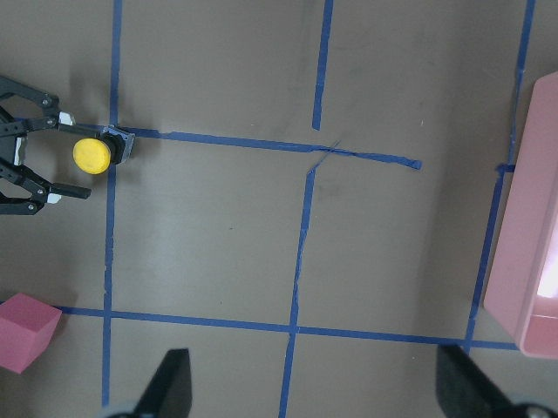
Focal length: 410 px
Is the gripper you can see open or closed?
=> The gripper looks open, with its fingers spread apart.
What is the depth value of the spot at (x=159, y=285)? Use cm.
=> Around 52.0 cm.
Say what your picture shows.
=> It shows a tabletop marked with blue lines, with pink objects near the sides and a black gripper next to a round yellow item.
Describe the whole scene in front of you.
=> A grey-brown surface is marked with a grid of blue lines. A pink block sits at the lower left, a larger pale pink object is at the right edge, and a black gripper at the left is beside a round yellow piece on a dark base. Two blurry dark shapes show at the bottom edge.
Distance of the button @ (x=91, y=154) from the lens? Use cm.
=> The button @ (x=91, y=154) sits about 41.6 cm away.
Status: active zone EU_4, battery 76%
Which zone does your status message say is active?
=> Zone EU_4
